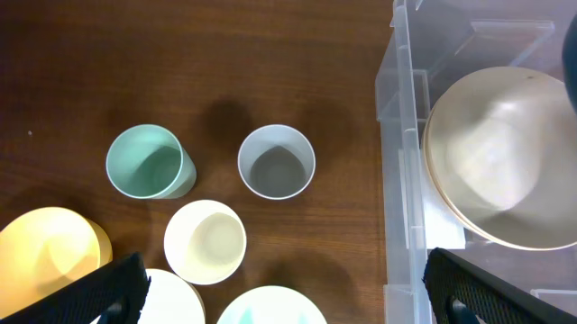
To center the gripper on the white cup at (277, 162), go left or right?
Left.
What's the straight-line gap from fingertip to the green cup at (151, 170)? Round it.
Around 0.32 m.
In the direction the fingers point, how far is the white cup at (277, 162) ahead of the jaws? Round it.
Around 0.27 m.
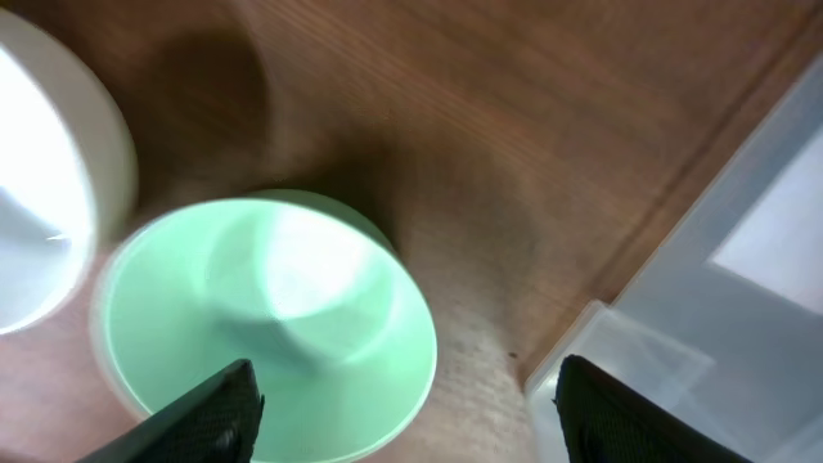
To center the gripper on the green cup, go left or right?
Left.
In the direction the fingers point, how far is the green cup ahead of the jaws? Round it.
Around 0.09 m.
